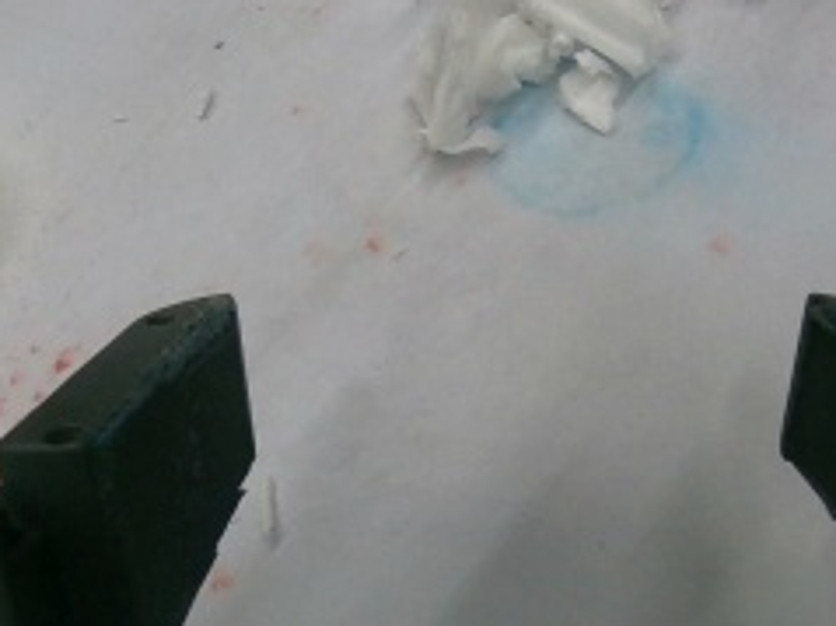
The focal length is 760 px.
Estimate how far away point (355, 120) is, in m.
0.184
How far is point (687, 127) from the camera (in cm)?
15.6
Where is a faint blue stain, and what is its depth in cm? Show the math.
Location: (575, 173)
Endpoints: (500, 155), (720, 142)
Apparent size = sqrt((720 - 500)**2 + (155 - 142)**2) = 220 px
Real size ~ 4.6 cm
Depth = focal length * real size / apparent size = 760 * 4.6 / 220 = 15.9 cm
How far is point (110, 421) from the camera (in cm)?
7.6
